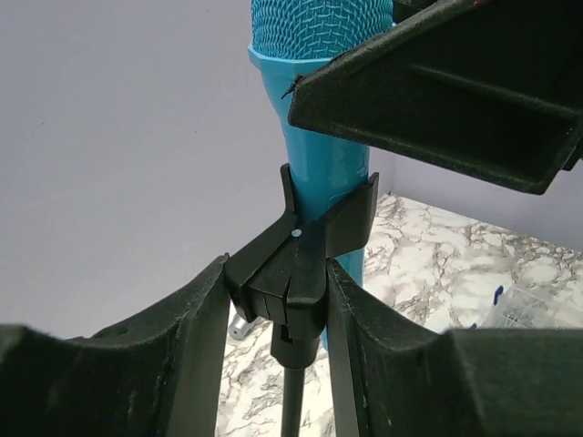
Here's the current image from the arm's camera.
- Between pixel x=84, y=291 and the black stand @ x=290, y=273, how far is it? Reply in plain English.
- About 36.3 cm apart.
- i need the depth for the black stand @ x=290, y=273
Reply in plain English.
- About 12.9 cm.
- how far away is pixel x=373, y=23 from the camera in this shot
Reply in plain English.
- It's roughly 11.6 cm from the lens.
- Measured from the camera, is pixel x=84, y=291 farther than pixel x=219, y=372?
- Yes.
